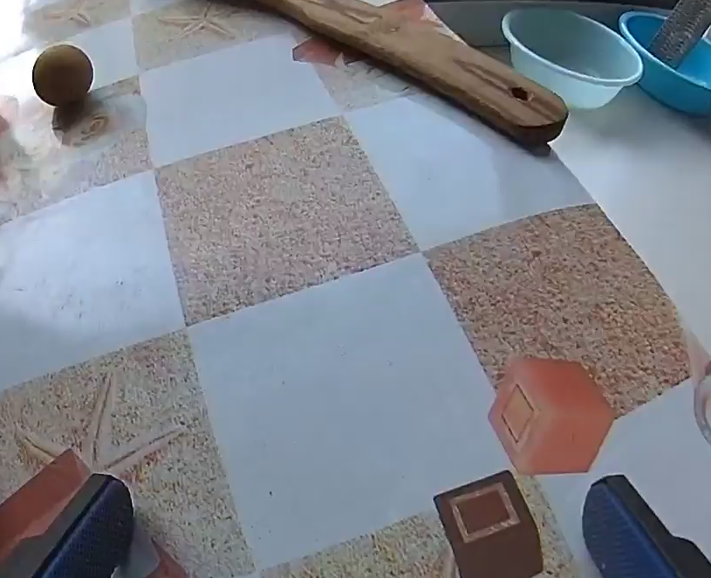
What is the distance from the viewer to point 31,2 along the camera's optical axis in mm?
248

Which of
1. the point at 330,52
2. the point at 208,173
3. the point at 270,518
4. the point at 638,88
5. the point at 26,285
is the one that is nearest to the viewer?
the point at 270,518

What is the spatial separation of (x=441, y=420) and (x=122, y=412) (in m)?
0.074

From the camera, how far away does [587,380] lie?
0.121 meters

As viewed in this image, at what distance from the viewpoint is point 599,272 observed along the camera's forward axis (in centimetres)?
13.8

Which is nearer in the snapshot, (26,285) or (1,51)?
(26,285)

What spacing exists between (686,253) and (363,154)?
0.935 metres

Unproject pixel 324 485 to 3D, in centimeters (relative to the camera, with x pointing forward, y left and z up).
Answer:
(10.8, 0.7, -4.1)

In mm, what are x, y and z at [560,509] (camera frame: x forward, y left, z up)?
(104, -45, -47)

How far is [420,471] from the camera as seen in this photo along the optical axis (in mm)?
110

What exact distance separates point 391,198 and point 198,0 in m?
0.162

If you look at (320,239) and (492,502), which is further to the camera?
(320,239)

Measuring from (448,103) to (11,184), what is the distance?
156 mm

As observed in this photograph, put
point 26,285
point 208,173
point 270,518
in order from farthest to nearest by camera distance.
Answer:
point 208,173 → point 26,285 → point 270,518

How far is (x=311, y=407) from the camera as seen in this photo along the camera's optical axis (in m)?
0.118

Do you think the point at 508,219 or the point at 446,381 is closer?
the point at 446,381

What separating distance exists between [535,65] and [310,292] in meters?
1.082

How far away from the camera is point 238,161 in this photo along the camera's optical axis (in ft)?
0.531

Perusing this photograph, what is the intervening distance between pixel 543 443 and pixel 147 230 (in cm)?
12.0

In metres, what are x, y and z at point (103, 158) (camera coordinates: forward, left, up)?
(0.165, 0.085, 0.045)

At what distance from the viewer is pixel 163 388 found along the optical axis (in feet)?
0.393

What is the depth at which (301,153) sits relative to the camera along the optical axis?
16.4cm

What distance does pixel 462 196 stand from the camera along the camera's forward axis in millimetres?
154
